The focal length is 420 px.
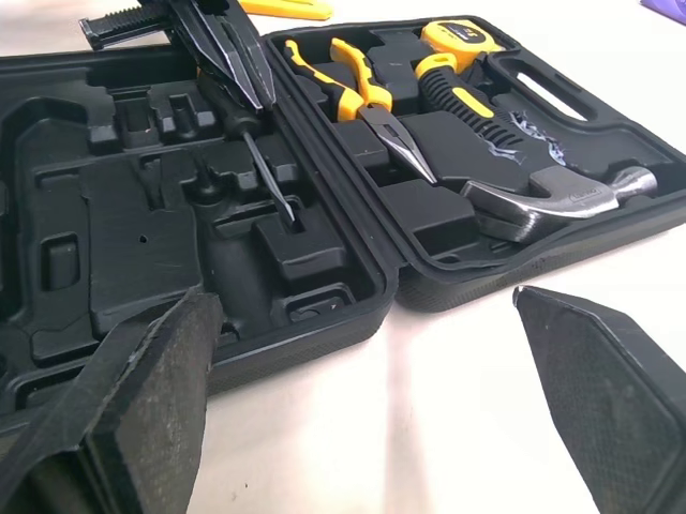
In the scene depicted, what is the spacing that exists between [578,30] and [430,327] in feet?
1.367

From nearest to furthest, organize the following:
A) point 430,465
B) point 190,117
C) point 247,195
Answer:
point 430,465
point 247,195
point 190,117

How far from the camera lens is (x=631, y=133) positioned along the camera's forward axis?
24.7 cm

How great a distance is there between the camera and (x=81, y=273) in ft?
0.562

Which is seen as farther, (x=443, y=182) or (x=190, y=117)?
(x=190, y=117)

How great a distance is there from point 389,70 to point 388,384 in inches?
8.11

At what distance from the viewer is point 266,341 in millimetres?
138

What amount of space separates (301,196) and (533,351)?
0.452 feet

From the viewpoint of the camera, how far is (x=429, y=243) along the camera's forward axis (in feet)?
0.609

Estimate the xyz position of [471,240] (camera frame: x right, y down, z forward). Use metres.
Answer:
(0.060, -0.008, 0.194)

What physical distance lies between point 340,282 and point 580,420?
112 mm

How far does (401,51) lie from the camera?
0.958 ft

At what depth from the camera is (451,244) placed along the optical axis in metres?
0.191

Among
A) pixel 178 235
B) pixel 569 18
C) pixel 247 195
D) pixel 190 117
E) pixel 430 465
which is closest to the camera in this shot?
pixel 430 465

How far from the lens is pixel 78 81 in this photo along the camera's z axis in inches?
9.72

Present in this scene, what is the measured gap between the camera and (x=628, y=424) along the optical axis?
0.062 metres

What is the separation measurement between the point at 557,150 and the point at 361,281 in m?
0.143

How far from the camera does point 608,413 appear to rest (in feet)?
0.219

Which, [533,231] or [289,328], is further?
[533,231]

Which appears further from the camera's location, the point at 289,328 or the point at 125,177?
the point at 125,177

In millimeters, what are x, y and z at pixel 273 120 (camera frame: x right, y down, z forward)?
(-36, -74, 228)

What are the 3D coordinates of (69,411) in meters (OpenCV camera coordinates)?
(-0.036, 0.020, 0.055)

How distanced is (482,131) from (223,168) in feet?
0.467
